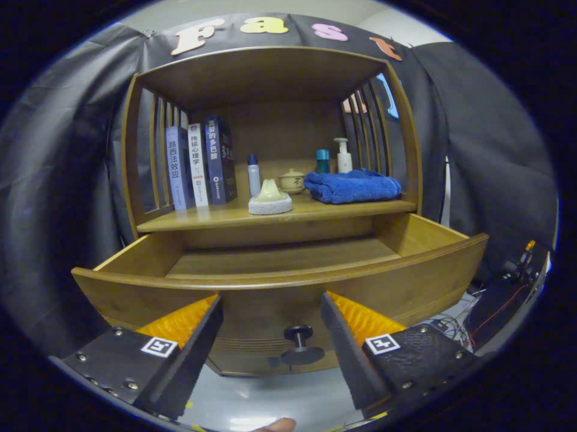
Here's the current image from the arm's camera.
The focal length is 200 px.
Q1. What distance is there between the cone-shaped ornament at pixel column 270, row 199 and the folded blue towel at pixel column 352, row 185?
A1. 6.3in.

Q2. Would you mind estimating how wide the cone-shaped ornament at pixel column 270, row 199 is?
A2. 2.4in.

